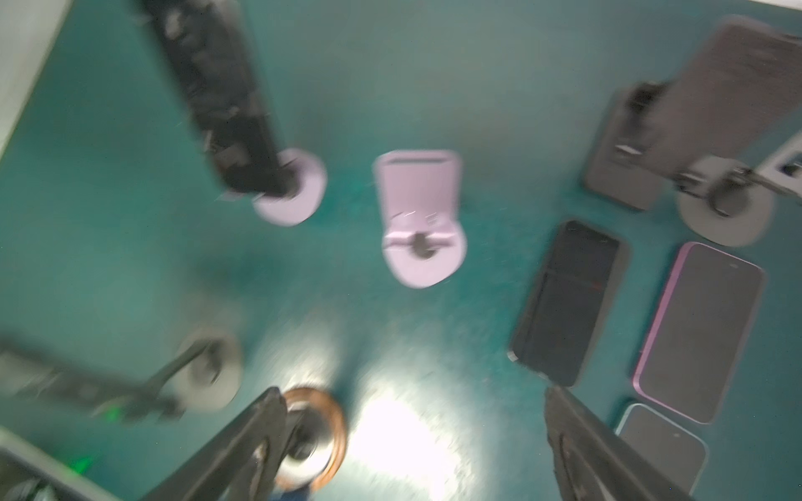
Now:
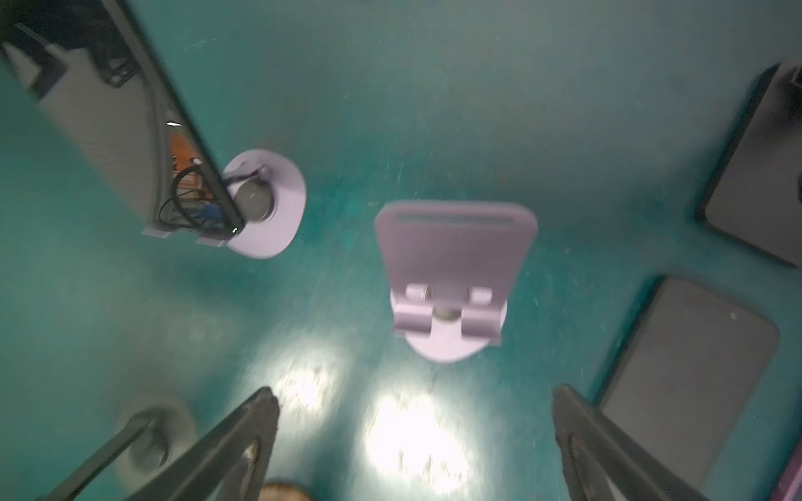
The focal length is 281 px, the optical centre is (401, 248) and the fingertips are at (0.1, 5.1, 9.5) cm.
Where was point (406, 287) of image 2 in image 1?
[394, 218]
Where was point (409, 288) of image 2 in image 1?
[396, 219]
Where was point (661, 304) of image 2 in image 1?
[563, 239]
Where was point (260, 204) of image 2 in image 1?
[292, 184]
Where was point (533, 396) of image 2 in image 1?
[484, 305]
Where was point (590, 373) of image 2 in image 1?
[521, 287]
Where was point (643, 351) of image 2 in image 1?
[553, 268]
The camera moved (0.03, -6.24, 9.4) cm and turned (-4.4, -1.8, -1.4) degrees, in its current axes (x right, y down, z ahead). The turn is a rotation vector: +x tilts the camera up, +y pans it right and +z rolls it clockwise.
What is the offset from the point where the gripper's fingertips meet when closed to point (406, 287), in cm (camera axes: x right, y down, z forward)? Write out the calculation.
Match in image 1: (394, 218)
Lens distortion: small
Corrected for the turn = (394, 218) rotated by (4.4, 1.8, 1.4) degrees = (404, 196)
Shift in y = 196 − 287 = -91 px
Pixels from centre = 196 − 248 = -52 px
Depth = (focal length × move down − pixels from centre × move ahead) / shift = (281 × (-6.24) − (-52) × 9.4) / (-91) = (-1753.44 − (-488.8)) / (-91) = -1264.64 / (-91) = 13.9 cm
Right of the camera = (x − centre x) × depth / focal length = (406 − 401) × 13.9 / 281 = 0.2 cm
Down from the camera = (y − centre y) × depth / focal length = (287 − 248) × 13.9 / 281 = 1.9 cm
Offset = (right, down, depth) − fingertips = (0.2, 1.9, 13.9) − (0.1, 5.1, 9.5) = (0.1, -3.2, 4.4) cm
Between the fingers? no
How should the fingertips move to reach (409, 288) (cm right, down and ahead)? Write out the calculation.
Match in image 1: (396, 219)
Lens distortion: small
Corrected for the turn = (396, 219) rotated by (4.4, 1.8, 1.4) degrees = (406, 197)
Shift in y = 197 − 288 = -91 px
Pixels from centre = 197 − 248 = -51 px
Depth = (focal length × move down − pixels from centre × move ahead) / shift = (281 × (-6.24) − (-51) × 9.4) / (-91) = (-1753.44 − (-479.4)) / (-91) = -1274.04 / (-91) = 14.0 cm
Right of the camera = (x − centre x) × depth / focal length = (409 − 401) × 14.0 / 281 = 0.4 cm
Down from the camera = (y − centre y) × depth / focal length = (288 − 248) × 14.0 / 281 = 2.0 cm
Offset = (right, down, depth) − fingertips = (0.4, 2.0, 14.0) − (0.1, 5.1, 9.5) = (0.3, -3.1, 4.5) cm
Between the fingers? no
